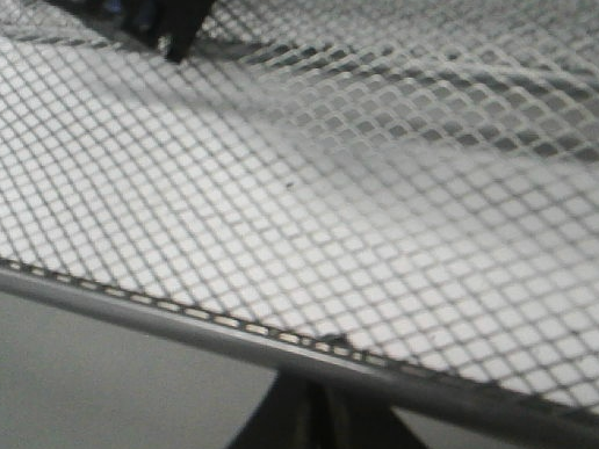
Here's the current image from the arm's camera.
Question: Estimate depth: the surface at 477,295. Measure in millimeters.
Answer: ~184 mm

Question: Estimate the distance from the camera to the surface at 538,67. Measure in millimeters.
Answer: ~186 mm

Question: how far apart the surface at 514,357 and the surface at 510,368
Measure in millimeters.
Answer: ~4 mm

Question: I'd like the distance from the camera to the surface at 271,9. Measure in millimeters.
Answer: ~223 mm

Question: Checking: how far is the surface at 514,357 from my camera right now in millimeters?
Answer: ~176 mm

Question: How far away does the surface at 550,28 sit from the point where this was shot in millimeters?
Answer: ~187 mm

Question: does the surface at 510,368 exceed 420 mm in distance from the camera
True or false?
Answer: false

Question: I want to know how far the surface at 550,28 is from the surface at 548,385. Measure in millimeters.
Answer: ~114 mm

